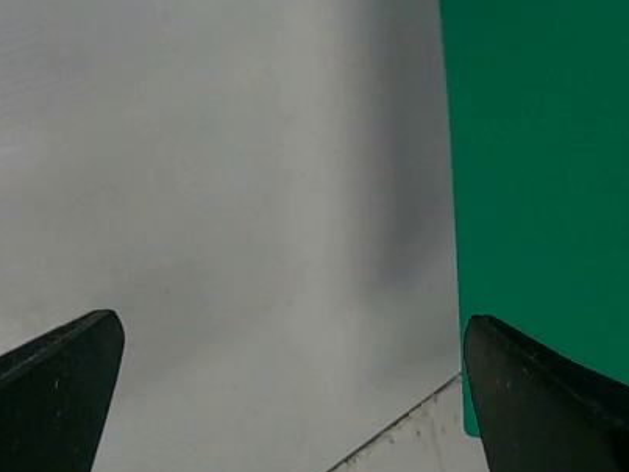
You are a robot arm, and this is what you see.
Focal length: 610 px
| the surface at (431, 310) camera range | 525 mm. |
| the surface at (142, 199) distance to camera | 380 mm. |
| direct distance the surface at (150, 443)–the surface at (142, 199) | 159 mm. |
